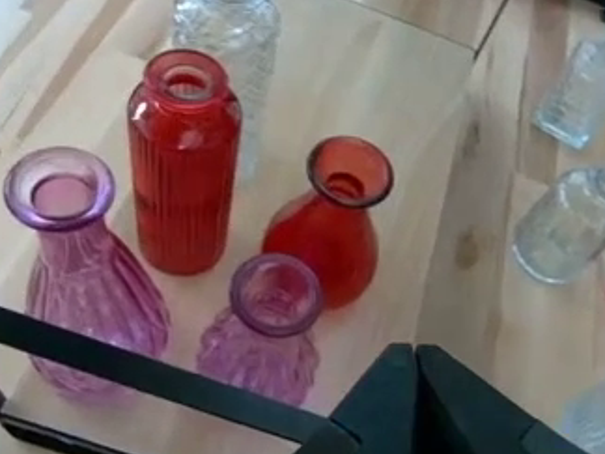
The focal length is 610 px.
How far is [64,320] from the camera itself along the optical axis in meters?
0.258

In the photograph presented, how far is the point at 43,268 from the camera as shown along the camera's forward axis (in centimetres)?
24.6

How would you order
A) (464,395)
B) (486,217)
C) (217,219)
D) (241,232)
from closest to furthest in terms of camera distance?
(464,395), (217,219), (241,232), (486,217)

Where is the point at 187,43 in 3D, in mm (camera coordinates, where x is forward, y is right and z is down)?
(314, -56, -90)

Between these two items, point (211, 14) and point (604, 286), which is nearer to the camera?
point (211, 14)

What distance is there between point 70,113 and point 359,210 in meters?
0.270

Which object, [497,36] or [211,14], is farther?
[497,36]

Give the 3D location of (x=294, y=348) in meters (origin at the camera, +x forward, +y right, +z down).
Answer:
(0.260, -0.003, 0.052)

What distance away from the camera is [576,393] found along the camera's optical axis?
413mm

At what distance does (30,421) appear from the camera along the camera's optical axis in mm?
309

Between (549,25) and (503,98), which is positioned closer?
(503,98)

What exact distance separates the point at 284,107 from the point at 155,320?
21.1 centimetres

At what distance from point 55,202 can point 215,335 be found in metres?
0.100

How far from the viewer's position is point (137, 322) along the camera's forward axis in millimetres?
283

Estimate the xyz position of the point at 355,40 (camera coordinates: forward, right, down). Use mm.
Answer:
(506, 45, -153)

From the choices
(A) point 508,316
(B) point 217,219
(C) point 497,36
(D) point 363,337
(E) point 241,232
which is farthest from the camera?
(C) point 497,36

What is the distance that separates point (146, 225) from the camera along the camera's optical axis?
33.0cm

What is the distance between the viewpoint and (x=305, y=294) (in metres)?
0.246

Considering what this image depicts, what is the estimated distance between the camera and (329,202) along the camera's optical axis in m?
0.292

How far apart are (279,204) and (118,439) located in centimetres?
17.3

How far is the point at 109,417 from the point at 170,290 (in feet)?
0.257

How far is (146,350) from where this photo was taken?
0.294m

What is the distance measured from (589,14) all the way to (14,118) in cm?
59.7
